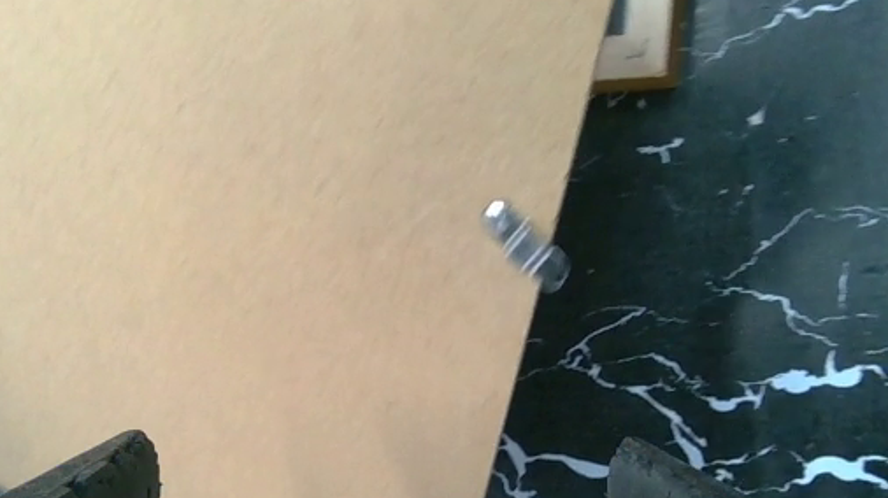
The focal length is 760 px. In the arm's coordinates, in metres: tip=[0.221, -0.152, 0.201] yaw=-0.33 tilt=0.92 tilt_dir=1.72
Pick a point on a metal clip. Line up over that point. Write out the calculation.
Metal clip: at (534, 255)
Spot straight below the gripper: (464, 422)
Error right in the picture: about 0.023 m
Error up in the picture: about 0.038 m
Picture right, in the arm's axes = (cos(yaw), sin(yaw)) = (cos(-0.33), sin(-0.33)) = (0.946, -0.324)
Picture up, in the arm's axes = (-sin(yaw), cos(yaw)) = (0.324, 0.946)
Move = error right * picture right + error up * picture up = 0.023 * (0.946, -0.324) + 0.038 * (0.324, 0.946) = (0.034, 0.028) m
New position = tip + move = (0.221, -0.152) + (0.034, 0.028) = (0.255, -0.124) m
Distance to move = sqrt(0.034^2 + 0.028^2) = 0.044 m
Lined up before the move (within 0.02 m)? 0.044 >= 0.02, so no
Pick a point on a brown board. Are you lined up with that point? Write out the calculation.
Brown board: at (99, 167)
Spot straight below the gripper: (464, 422)
Error right in the picture: about -0.103 m
Error up in the picture: about 0.065 m
Picture right, in the arm's axes = (cos(yaw), sin(yaw)) = (cos(-0.33), sin(-0.33)) = (0.946, -0.324)
Picture up, in the arm's axes = (-sin(yaw), cos(yaw)) = (0.324, 0.946)
Move = error right * picture right + error up * picture up = -0.103 * (0.946, -0.324) + 0.065 * (0.324, 0.946) = (-0.076, 0.095) m
New position = tip + move = (0.221, -0.152) + (-0.076, 0.095) = (0.145, -0.057) m
Distance to move = sqrt((-0.076)^2 + 0.095^2) = 0.122 m
Lined up (within 0.02 m)? 0.122 >= 0.02, so no
